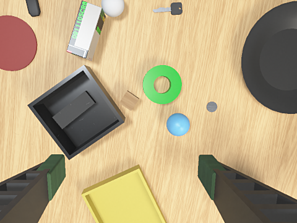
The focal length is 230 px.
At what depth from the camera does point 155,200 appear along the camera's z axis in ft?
1.472

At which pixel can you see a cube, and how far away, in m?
(128,100), 0.411 m

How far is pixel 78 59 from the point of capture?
0.422 metres

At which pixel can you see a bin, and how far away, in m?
(83, 122), 0.434 m

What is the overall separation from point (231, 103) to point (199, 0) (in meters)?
0.200

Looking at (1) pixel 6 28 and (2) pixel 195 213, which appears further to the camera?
(2) pixel 195 213

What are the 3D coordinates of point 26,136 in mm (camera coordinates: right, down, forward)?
(-236, 48, 434)

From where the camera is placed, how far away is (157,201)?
1.532 ft

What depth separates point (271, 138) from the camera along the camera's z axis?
0.465 meters

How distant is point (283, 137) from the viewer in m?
0.466

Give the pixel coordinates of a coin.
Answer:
[212, 107]

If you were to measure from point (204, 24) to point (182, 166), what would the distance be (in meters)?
0.273

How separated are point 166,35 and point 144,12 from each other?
0.058m

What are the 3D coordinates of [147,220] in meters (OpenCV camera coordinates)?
(-0.003, 0.221, 0.468)

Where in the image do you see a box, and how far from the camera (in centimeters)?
(86, 31), 36.7 centimeters

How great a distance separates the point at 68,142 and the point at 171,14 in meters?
0.302

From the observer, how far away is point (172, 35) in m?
0.427

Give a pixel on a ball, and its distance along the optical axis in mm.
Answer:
(177, 124), 406 mm

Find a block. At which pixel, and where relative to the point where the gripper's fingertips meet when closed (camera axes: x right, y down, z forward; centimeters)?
(74, 109), offset (-12.6, -3.4, 28.2)

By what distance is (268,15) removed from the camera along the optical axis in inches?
16.28

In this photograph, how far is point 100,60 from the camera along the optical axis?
1.392 ft
